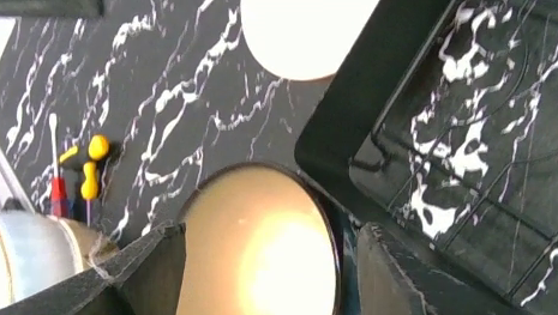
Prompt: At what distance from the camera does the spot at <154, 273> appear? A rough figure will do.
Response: Close to 5 in.

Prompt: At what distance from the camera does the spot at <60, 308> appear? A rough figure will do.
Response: Close to 3 in.

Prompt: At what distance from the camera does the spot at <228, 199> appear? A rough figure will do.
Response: Close to 11 in.

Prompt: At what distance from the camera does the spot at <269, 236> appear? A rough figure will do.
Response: Close to 11 in.

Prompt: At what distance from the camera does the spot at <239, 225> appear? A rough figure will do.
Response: Close to 11 in.

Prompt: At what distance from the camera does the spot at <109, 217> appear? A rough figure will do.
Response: Close to 18 in.

